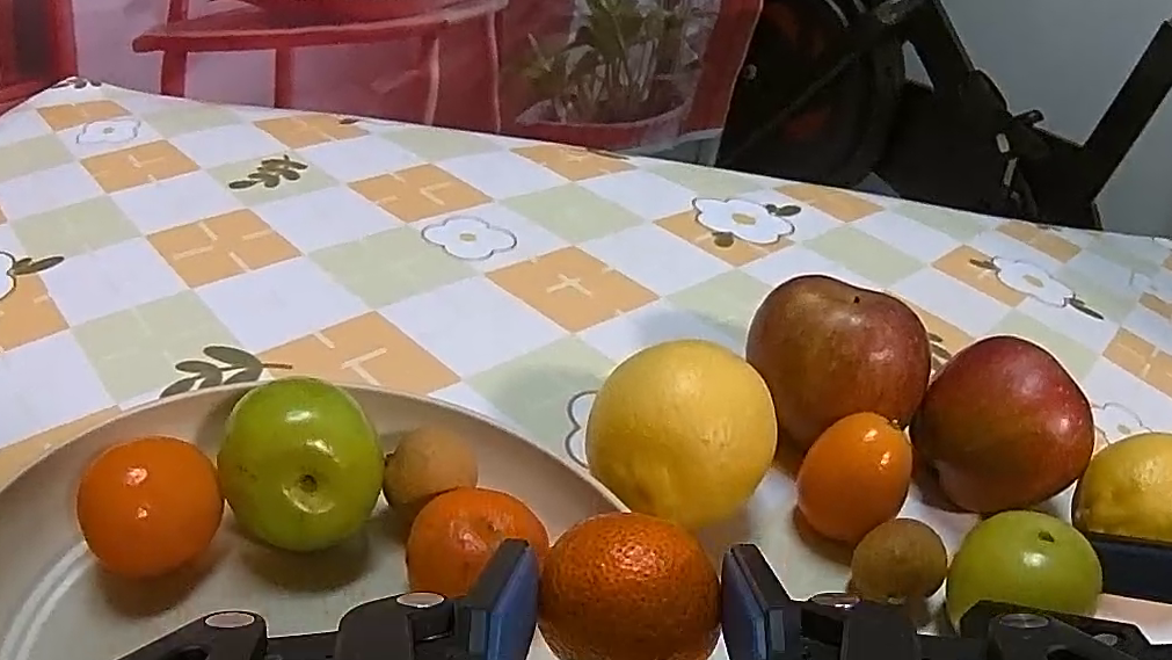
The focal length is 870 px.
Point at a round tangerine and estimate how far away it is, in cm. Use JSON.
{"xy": [148, 502], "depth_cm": 19.2}
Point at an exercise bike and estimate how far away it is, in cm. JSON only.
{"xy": [824, 104], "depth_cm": 139.2}
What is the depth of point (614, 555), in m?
0.15
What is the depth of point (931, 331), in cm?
40.5
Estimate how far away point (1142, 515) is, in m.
0.25
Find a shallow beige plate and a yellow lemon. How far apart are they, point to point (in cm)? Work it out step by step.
Shallow beige plate: at (13, 613), depth ≈ 17.6 cm
Yellow lemon: at (683, 418), depth ≈ 24.0 cm
Gap in the image plane ≈ 18.1 cm
Depth gap = 24.0 − 17.6 = 6.4 cm
Distance = √(gap in the image plane² + depth gap²) = √(18.1² + 6.4²) = 19.2 cm
